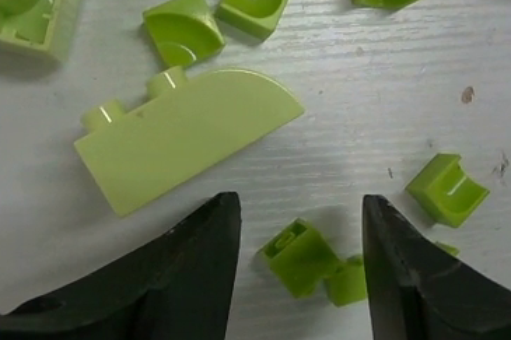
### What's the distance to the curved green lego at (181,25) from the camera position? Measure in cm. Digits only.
14.0

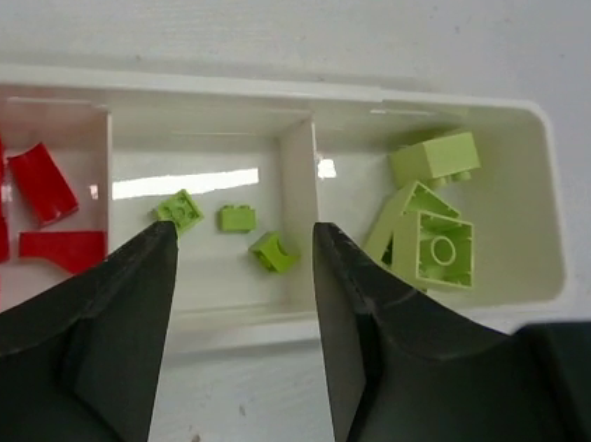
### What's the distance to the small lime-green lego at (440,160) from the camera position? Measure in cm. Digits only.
27.2

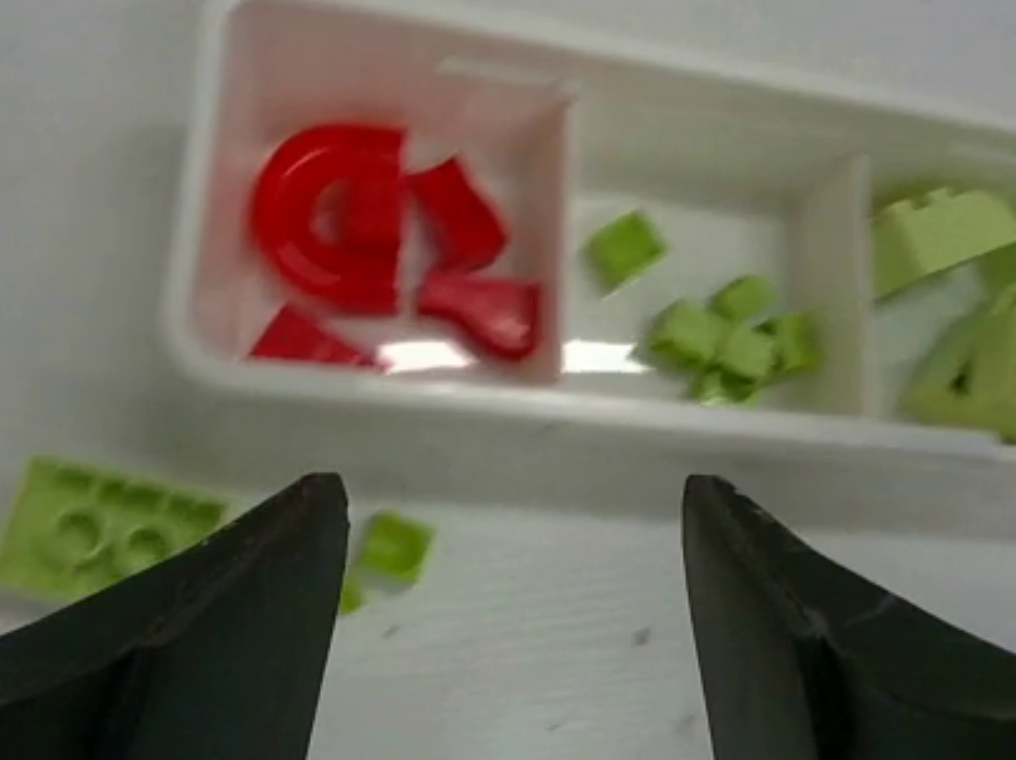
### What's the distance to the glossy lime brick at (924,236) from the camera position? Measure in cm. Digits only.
28.9

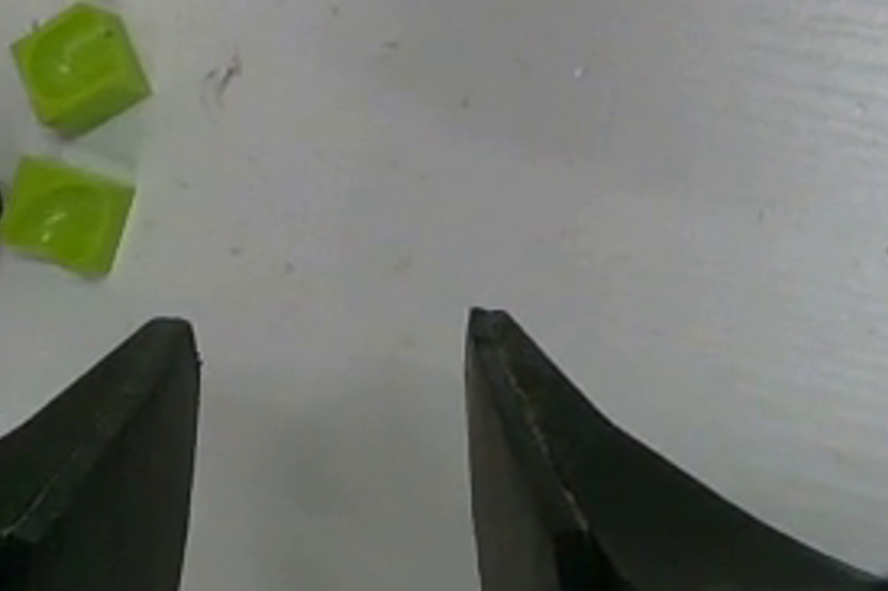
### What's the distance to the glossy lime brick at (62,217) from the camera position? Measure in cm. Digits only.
21.6

